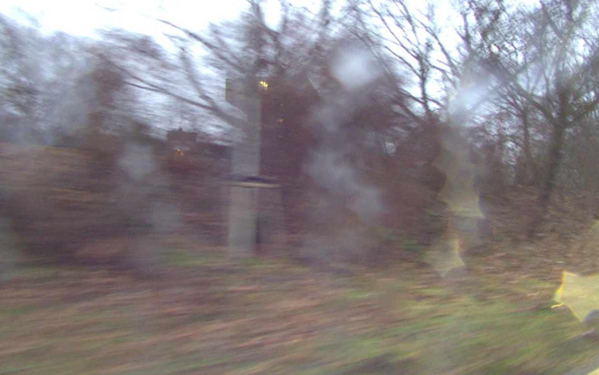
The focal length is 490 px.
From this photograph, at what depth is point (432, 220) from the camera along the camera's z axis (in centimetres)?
1069

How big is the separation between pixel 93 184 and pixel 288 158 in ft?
11.2

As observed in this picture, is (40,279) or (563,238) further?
(563,238)

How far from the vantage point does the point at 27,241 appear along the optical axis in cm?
477

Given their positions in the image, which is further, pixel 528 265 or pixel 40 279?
pixel 528 265

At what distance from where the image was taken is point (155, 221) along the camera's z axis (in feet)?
21.5

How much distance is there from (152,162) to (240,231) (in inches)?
113

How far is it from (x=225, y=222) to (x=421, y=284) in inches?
119

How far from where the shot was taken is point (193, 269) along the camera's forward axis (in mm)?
5733

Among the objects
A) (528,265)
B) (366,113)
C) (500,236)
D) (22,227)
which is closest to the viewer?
(22,227)

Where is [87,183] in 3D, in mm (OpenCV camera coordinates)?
(-2723, -57, 6067)

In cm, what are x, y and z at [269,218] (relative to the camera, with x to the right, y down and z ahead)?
(-48, 47, 773)

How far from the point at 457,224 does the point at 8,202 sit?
9.56 m

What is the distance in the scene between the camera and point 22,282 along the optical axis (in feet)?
14.4

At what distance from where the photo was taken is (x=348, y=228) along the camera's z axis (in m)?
8.45

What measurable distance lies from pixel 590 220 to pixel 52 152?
17.6 metres

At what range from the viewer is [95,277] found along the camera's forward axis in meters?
4.90

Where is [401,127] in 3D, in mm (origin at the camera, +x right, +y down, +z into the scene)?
(2175, -1240, 10927)

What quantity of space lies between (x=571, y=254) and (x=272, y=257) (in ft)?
29.2

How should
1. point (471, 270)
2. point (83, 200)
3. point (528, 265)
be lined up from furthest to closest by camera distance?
point (528, 265) → point (471, 270) → point (83, 200)

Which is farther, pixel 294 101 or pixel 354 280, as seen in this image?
pixel 294 101

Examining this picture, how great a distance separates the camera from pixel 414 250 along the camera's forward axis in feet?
30.4

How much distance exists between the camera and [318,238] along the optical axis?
7.94 meters
